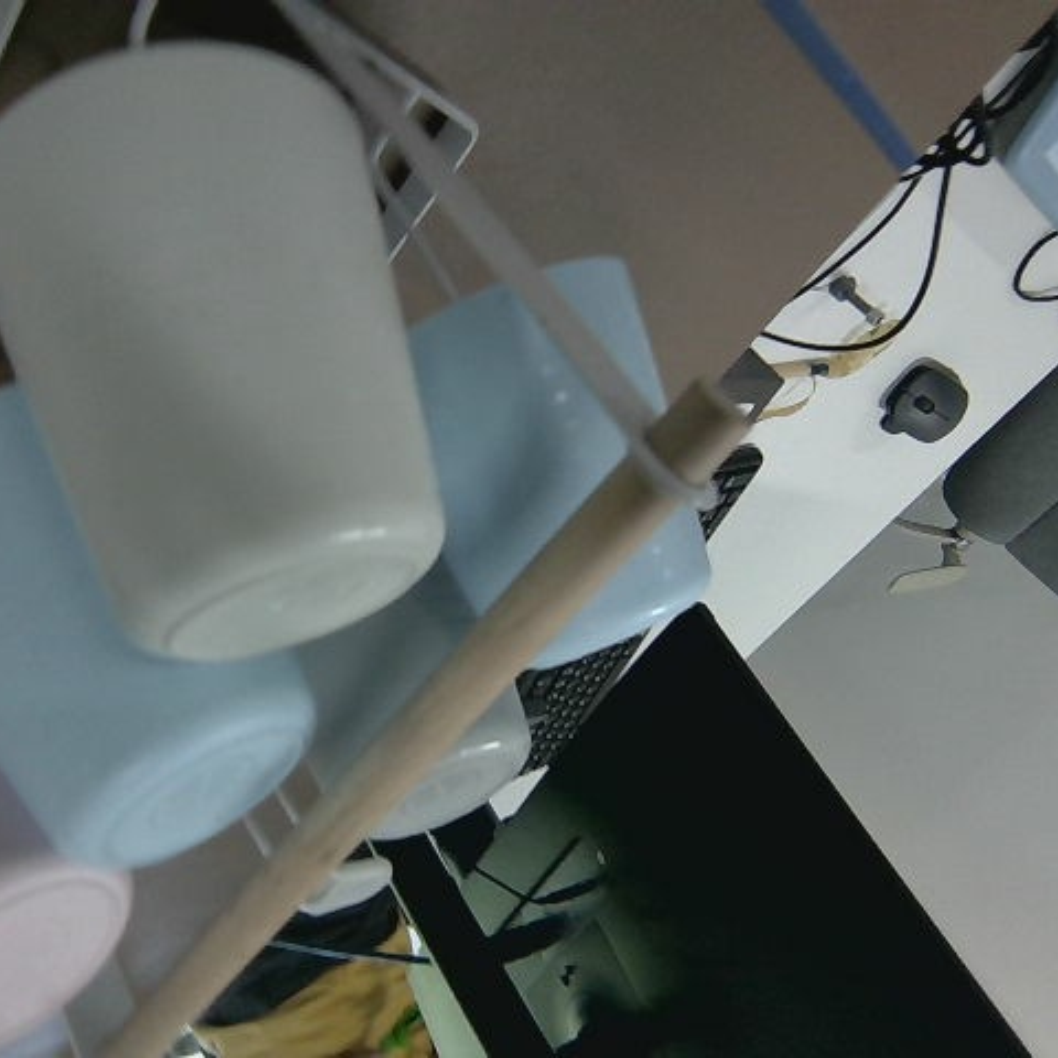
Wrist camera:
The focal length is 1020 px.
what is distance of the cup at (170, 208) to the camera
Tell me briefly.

About 15.9 cm.

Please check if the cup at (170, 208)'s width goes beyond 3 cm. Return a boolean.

True

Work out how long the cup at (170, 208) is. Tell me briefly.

It's 10.2 cm long.

